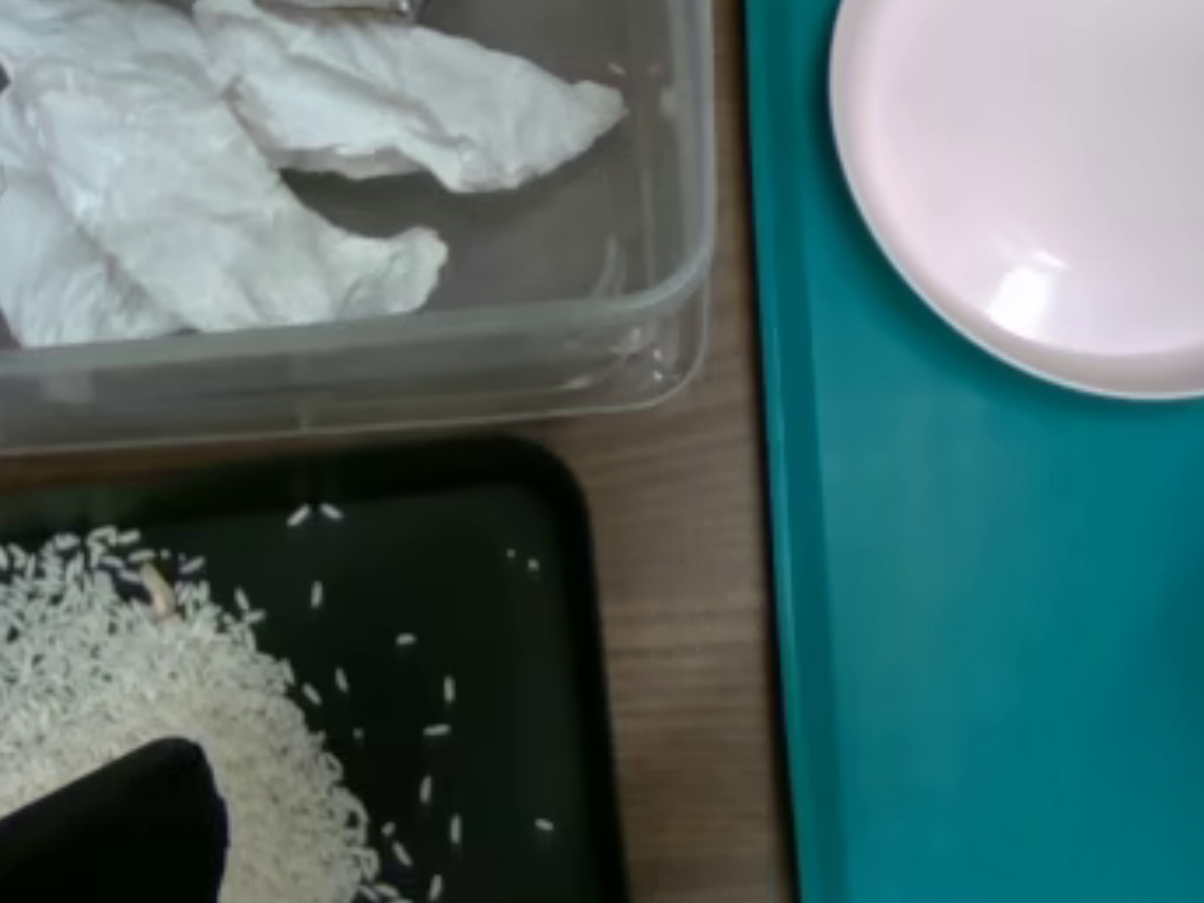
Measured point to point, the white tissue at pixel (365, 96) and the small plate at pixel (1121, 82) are 23.3 centimetres apart.
